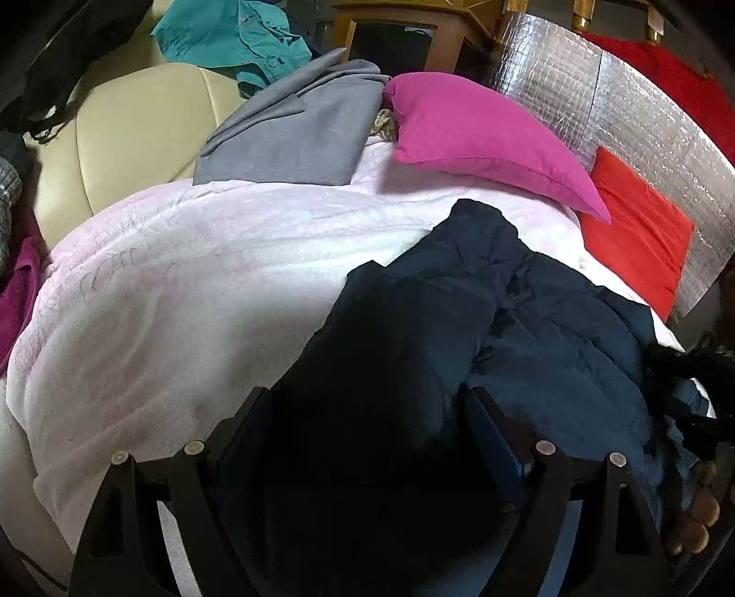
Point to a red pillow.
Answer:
[638, 239]

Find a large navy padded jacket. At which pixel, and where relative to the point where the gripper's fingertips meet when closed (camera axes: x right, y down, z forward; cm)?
[528, 348], offset (9.3, -1.5, 1.2)

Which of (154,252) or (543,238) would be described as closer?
(154,252)

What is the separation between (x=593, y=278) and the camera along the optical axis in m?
0.38

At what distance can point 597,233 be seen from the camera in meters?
0.48

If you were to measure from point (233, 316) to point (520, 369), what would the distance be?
0.648 feet

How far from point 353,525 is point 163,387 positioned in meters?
0.15

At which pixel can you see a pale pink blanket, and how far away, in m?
[183,299], 0.201 m

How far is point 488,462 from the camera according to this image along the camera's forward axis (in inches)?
3.24

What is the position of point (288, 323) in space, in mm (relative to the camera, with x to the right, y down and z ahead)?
(-58, 6, 204)

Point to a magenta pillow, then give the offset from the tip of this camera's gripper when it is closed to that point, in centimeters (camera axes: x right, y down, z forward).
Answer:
(486,137), offset (15.8, -26.9, 16.4)

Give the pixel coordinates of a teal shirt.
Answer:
(229, 36)

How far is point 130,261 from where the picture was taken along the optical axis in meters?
0.21

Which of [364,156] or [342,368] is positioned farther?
[364,156]

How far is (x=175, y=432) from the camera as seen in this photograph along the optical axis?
13.4 cm

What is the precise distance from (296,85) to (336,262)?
39.6 cm

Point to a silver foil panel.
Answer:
[619, 101]

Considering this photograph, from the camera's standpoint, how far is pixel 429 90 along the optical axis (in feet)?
1.04

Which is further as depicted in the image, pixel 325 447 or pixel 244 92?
pixel 244 92

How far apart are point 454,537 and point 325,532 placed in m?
0.05

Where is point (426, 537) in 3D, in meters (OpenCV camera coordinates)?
(0.022, 0.082, 0.078)

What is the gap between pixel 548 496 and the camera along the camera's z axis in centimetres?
4.8

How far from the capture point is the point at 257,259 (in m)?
0.24
